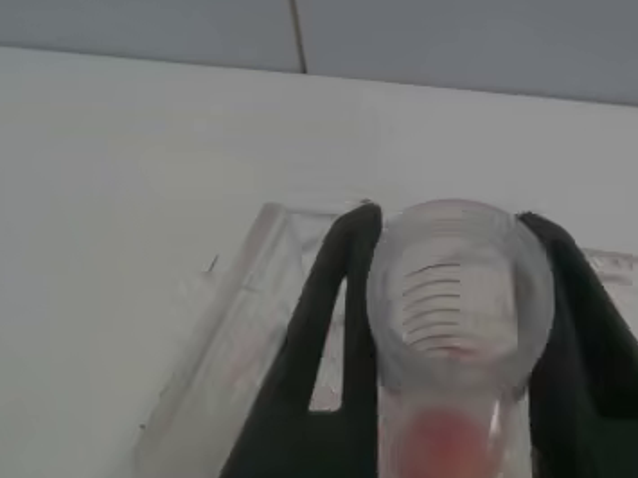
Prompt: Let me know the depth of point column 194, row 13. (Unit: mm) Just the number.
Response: 359

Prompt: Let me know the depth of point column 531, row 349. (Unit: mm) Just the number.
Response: 89

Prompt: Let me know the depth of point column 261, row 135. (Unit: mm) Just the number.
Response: 325

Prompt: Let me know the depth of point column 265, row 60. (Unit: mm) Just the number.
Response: 364

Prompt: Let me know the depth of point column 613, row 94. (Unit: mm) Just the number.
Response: 301

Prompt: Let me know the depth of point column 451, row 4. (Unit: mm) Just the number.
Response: 300

